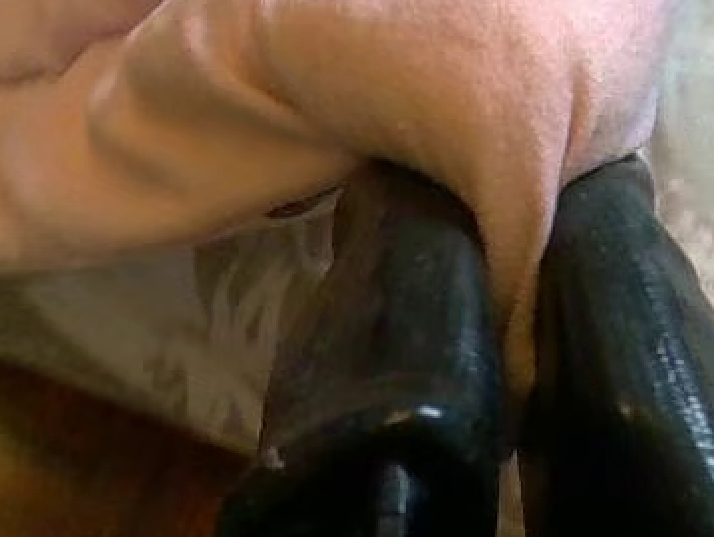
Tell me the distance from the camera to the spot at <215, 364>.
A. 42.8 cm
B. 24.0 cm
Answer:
A
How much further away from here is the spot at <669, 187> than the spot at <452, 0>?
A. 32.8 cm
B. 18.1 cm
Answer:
A
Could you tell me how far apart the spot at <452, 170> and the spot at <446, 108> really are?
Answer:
0.5 cm
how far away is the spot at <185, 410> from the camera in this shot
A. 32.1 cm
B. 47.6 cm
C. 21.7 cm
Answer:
B
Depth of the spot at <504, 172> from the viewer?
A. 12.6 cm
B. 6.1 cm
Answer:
B
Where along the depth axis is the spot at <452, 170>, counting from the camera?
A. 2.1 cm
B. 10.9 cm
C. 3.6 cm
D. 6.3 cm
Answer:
D
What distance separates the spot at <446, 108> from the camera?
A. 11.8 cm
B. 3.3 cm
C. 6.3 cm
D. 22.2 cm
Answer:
C
